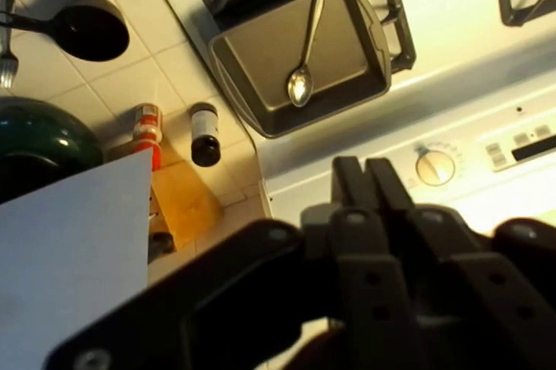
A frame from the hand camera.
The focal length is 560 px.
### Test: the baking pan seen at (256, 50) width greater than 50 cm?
no

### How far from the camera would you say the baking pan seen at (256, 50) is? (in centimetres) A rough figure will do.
83 cm

